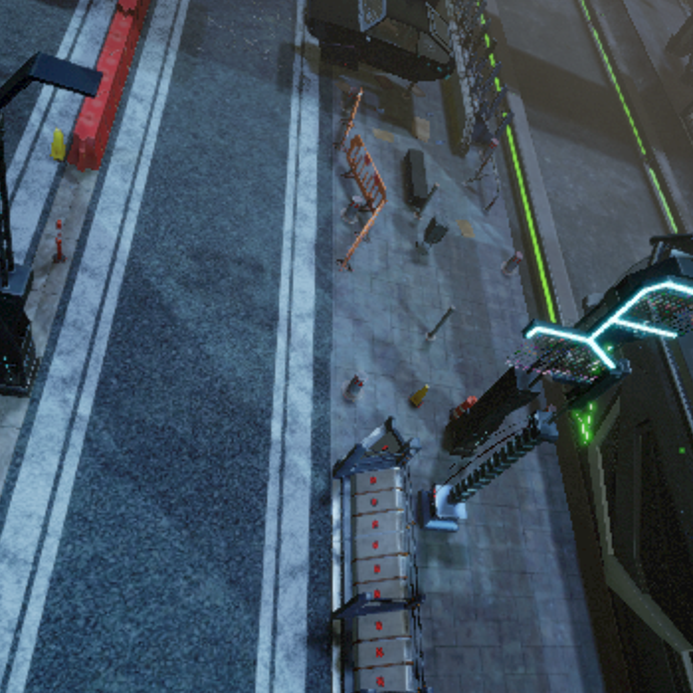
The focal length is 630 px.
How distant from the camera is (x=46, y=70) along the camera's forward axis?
5982 mm

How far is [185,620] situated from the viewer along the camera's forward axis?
29.7 feet

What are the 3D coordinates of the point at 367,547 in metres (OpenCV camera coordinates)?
(0.38, 3.21, 10.04)

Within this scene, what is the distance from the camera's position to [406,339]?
43.8 feet

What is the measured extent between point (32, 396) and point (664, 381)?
10.4 m

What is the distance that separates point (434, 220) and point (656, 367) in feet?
19.3

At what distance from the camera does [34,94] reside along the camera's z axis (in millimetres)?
13614

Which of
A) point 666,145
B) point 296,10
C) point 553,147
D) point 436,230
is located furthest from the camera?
point 666,145

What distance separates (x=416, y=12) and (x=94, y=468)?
13370mm

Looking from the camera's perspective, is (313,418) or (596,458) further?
(596,458)

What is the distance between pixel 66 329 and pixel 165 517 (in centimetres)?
360

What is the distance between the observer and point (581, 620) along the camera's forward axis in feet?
36.1

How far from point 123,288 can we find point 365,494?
5604mm

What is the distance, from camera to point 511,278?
51.4ft

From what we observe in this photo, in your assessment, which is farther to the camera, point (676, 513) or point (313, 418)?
point (313, 418)

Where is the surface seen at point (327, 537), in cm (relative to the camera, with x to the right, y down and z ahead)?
(-26, 313, 1038)

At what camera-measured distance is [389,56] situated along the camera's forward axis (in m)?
16.2

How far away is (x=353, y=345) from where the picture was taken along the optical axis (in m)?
12.8

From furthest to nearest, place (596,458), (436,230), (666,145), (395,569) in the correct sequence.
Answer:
(666,145) → (436,230) → (596,458) → (395,569)

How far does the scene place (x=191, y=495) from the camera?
10067mm

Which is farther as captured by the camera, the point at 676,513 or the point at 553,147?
the point at 553,147

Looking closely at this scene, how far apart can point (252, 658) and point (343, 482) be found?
3.03m

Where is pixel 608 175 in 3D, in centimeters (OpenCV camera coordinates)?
(978, -634, 2265)
